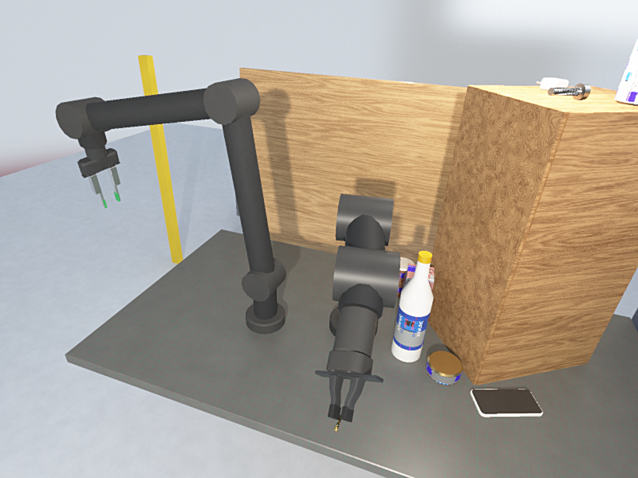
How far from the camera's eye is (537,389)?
951 mm

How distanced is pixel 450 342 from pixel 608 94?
2.204 feet

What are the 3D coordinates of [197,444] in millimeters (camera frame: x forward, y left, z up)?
(1664, 512, -868)

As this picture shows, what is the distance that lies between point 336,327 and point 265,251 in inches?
11.21

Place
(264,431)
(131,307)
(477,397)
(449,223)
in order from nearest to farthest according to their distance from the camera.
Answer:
(264,431)
(477,397)
(449,223)
(131,307)

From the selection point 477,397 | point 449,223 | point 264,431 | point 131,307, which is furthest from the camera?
point 131,307

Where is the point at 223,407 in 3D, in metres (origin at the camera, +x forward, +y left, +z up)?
(0.873, 0.211, -0.373)

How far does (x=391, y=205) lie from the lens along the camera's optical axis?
0.808m

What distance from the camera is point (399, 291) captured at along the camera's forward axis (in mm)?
1229

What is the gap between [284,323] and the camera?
1110 millimetres

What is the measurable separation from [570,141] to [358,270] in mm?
421

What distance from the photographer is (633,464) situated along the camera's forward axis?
0.798 meters

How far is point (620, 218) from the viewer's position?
79.5cm

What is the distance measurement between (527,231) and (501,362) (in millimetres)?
357

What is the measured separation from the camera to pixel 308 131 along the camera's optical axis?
152.8 cm

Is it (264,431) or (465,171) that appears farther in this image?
(465,171)

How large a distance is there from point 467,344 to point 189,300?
79.0 cm

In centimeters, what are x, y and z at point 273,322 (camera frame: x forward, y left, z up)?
(107.1, 12.2, -22.6)

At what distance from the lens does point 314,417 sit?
2.826 ft

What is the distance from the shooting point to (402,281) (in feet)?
3.967

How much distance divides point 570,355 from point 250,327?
2.707 ft

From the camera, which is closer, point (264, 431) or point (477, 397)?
point (264, 431)
